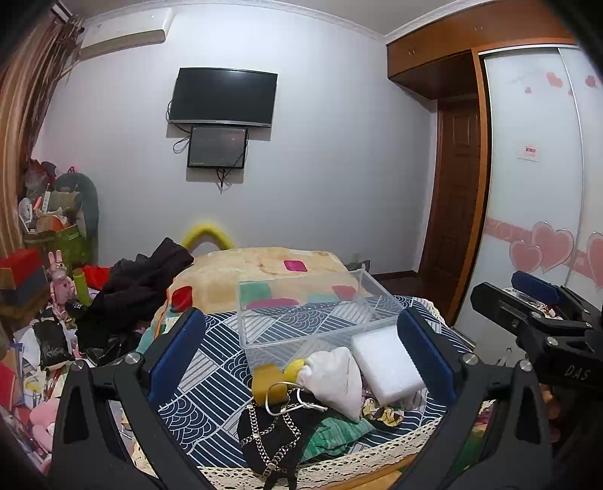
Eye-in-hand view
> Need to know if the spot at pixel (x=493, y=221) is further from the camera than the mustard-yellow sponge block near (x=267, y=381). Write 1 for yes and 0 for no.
1
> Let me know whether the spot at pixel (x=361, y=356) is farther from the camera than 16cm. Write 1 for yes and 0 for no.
1
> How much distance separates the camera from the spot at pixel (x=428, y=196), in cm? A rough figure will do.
216cm.
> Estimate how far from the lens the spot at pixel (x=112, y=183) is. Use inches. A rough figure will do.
48in.
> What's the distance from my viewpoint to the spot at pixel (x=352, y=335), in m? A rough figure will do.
0.30m.
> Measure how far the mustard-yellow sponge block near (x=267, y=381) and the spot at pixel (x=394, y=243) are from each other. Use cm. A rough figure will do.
221cm.
